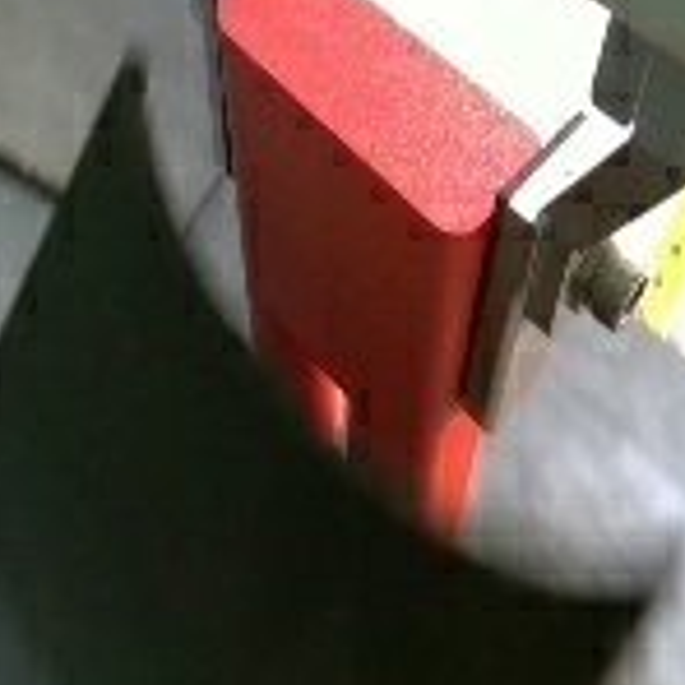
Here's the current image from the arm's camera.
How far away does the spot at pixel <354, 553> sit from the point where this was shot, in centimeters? 10.0 cm
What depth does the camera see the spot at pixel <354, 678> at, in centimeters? 9.7 cm
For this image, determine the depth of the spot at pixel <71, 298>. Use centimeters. 13.8 cm
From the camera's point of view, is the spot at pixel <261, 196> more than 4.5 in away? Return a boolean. true
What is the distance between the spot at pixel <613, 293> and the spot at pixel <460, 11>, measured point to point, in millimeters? 543 mm
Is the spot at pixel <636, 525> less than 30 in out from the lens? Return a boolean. true
